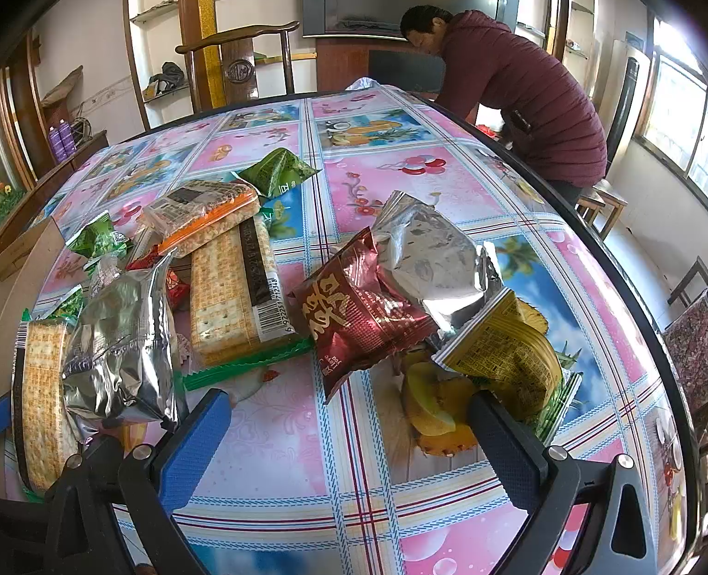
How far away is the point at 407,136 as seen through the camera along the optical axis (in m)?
0.29

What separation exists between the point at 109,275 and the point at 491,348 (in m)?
0.21

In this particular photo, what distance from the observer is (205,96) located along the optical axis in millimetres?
1046

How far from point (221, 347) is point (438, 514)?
0.369 feet

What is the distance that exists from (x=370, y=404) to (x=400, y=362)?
2.5 cm

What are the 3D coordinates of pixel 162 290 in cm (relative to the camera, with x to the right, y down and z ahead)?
(-7.2, 0.0, 8.9)

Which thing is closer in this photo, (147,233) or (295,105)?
(147,233)

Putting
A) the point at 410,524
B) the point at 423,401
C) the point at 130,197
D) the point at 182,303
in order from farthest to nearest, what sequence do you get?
the point at 130,197, the point at 182,303, the point at 423,401, the point at 410,524

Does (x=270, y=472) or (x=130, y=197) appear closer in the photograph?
(x=270, y=472)

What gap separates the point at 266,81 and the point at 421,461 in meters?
1.66

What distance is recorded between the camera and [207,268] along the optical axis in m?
0.14

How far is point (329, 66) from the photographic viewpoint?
1176mm

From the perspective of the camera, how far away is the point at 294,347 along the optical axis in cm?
11.6

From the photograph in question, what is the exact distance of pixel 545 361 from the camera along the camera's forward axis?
0.09 meters

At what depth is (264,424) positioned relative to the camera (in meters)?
0.10

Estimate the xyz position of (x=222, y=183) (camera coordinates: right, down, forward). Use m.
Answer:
(-0.086, -0.070, 0.164)

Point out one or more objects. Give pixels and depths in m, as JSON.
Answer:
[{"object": "dark red bag", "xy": [359, 308], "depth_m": 0.103}, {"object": "yellow packet", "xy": [507, 355], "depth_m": 0.095}]

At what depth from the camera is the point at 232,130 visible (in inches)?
13.86
